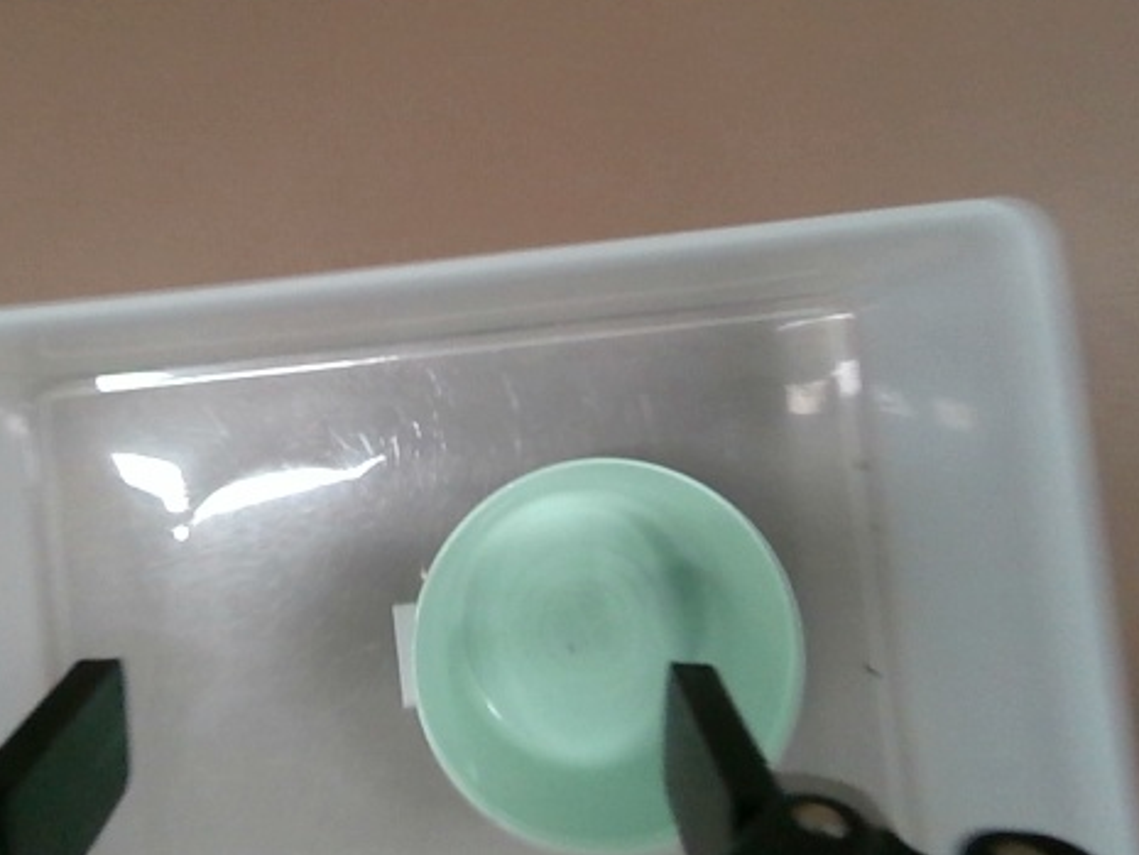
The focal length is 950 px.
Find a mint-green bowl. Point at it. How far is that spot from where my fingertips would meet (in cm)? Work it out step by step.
Where the fingertips would meet: at (396, 724), depth: about 16.4 cm
Mint-green bowl: at (603, 569), depth: about 33.5 cm
Forward = object depth - fingertip depth = 33.5 - 16.4 = 17.1 cm
Right of the fingertips: about 6.2 cm
Down from the fingertips: about 1.0 cm
Straight-line distance = sqrt(forward^2 + right^2 + down^2) = sqrt(17.1^2 + 6.2^2 + 1.0^2) = 18.2 cm
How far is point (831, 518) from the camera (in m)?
0.34
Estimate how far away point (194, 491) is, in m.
0.34
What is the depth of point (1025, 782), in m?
0.28
